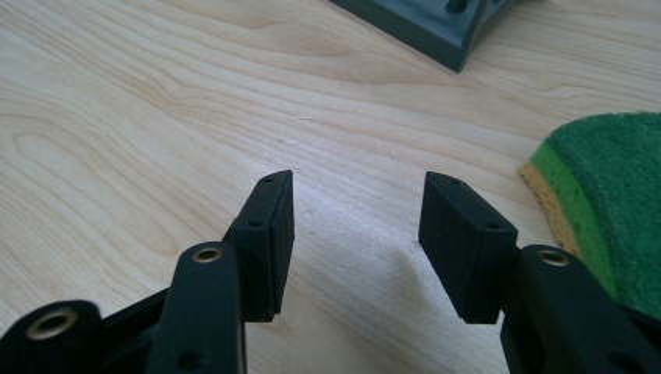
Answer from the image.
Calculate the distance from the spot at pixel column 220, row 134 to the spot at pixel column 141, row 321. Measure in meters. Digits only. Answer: 0.100
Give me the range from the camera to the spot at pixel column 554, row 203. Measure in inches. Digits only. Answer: 4.7
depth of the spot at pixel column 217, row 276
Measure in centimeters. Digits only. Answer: 6.2
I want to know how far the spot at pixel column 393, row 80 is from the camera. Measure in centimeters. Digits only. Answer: 16.5
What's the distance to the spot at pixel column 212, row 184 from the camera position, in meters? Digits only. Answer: 0.137
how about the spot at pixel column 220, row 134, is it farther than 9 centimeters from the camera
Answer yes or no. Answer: Yes.
